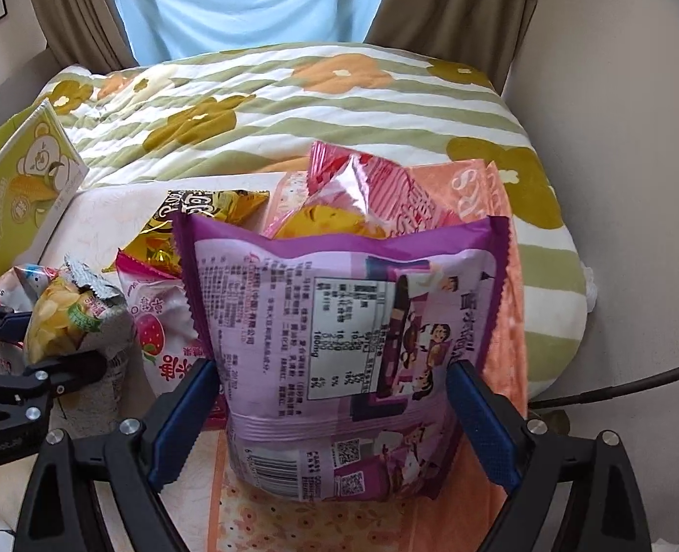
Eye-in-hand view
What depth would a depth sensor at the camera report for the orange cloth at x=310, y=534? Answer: Approx. 113 millimeters.
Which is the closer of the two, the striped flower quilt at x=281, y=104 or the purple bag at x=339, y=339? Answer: The purple bag.
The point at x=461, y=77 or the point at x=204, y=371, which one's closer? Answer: The point at x=204, y=371.
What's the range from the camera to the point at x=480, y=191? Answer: Approx. 195 millimeters.
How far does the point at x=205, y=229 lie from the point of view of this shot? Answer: Approx. 94 millimeters.
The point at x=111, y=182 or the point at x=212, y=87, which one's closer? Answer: The point at x=111, y=182.
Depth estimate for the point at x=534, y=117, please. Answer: Approx. 688 millimeters.
